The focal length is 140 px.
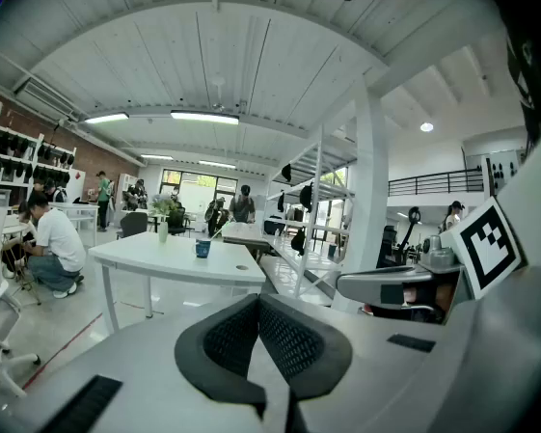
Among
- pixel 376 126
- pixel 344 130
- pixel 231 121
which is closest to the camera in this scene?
pixel 376 126

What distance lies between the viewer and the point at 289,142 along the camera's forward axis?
4.134m

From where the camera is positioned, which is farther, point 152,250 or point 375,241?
point 375,241

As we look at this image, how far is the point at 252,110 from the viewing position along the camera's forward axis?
2828 mm

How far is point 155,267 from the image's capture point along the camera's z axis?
0.540m

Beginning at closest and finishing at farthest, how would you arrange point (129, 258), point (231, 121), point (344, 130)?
1. point (129, 258)
2. point (231, 121)
3. point (344, 130)

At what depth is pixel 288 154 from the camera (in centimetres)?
463.7

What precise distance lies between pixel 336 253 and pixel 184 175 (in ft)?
20.943

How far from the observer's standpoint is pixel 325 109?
252.1 cm

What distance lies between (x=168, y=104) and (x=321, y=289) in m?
5.166

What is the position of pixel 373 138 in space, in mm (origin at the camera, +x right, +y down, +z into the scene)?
(1254, -949, 1483)

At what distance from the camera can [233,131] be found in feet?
12.567

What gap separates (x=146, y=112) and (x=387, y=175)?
477.3 centimetres

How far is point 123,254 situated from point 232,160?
5.561 metres

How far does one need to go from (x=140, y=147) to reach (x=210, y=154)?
2.921 meters

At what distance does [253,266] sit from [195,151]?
5523 mm

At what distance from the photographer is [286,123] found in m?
3.196

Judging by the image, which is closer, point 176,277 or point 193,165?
point 176,277

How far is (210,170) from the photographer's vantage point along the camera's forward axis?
17.881ft

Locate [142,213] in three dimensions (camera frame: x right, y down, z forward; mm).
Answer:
(-2259, -80, 2039)

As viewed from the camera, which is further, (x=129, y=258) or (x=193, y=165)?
(x=193, y=165)

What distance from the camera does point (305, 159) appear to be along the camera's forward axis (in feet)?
7.309

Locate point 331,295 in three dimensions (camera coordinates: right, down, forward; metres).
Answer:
(1.080, 1.362, 2.267)
